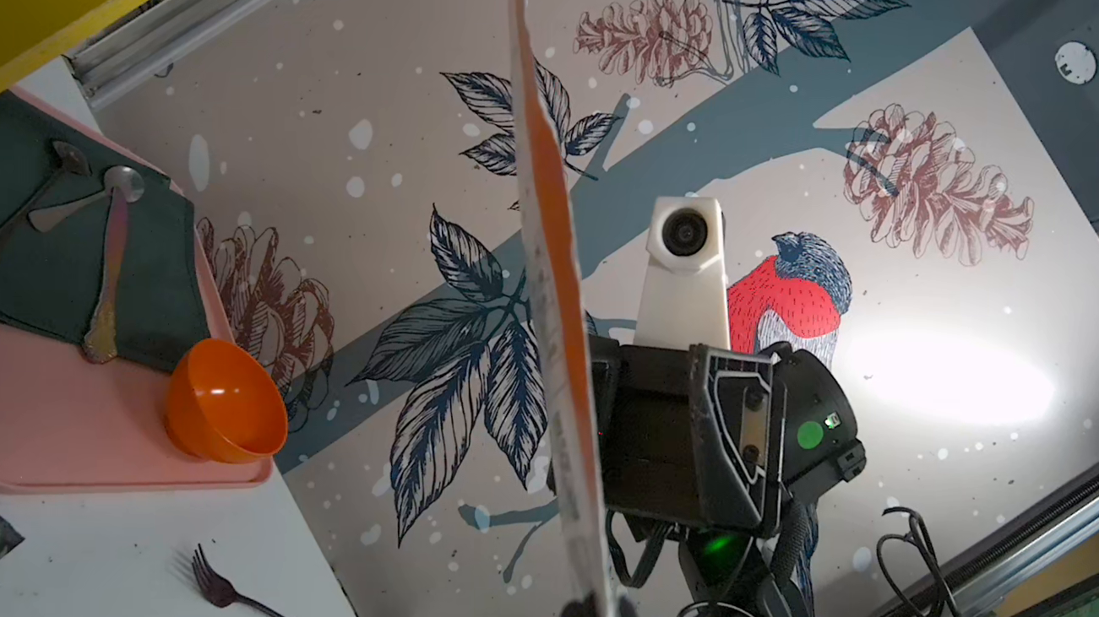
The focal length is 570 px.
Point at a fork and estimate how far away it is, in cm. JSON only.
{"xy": [217, 587], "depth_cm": 45.5}
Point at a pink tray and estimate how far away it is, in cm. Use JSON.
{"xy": [48, 422], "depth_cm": 39.7}
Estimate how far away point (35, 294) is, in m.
0.436
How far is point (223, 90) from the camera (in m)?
0.711
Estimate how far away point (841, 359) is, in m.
0.684
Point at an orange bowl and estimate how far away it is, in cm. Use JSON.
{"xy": [229, 397], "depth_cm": 53.1}
